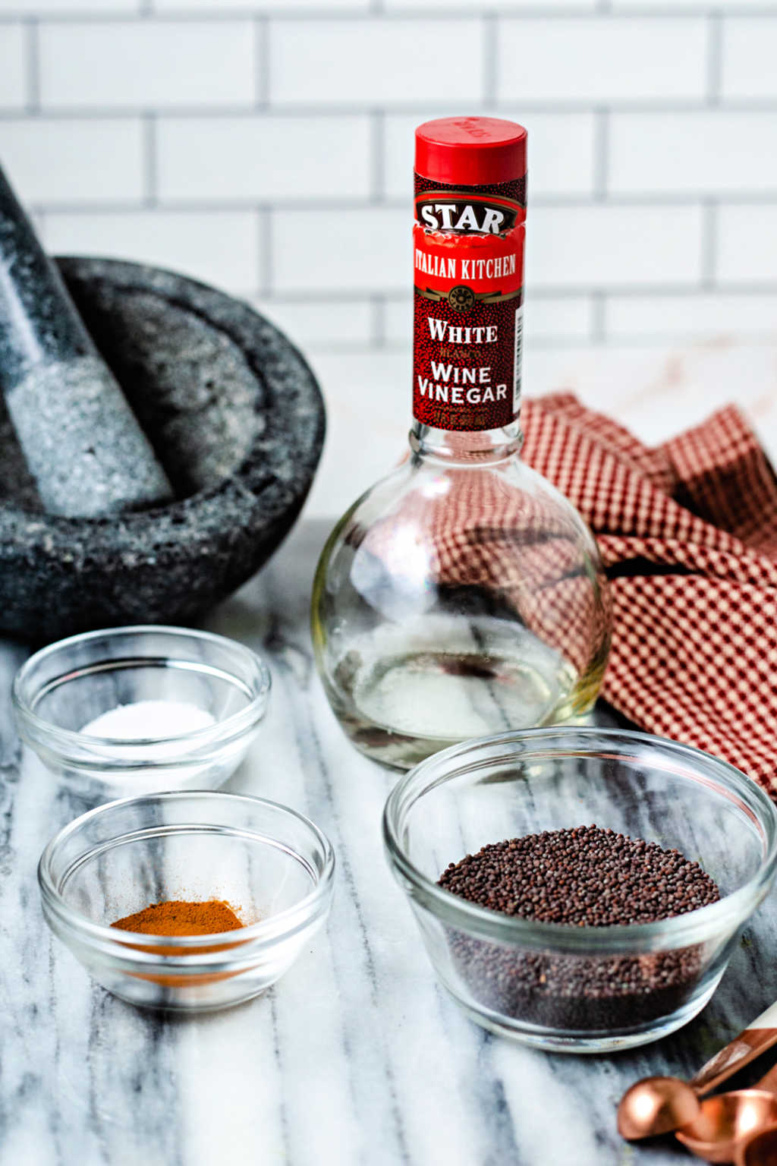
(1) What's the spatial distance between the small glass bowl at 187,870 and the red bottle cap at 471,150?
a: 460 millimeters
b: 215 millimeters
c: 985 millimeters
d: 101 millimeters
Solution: b
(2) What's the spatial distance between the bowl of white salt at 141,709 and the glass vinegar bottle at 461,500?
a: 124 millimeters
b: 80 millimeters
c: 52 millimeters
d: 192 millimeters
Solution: a
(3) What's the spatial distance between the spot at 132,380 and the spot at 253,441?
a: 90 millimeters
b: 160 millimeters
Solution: a
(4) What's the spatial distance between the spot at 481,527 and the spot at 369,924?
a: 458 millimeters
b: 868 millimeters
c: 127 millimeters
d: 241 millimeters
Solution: c
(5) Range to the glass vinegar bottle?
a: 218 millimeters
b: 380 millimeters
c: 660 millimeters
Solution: c
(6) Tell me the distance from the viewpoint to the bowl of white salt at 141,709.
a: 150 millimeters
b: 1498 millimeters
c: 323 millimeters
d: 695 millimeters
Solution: d
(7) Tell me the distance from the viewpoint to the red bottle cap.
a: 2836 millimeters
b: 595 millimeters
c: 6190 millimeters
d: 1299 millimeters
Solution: b
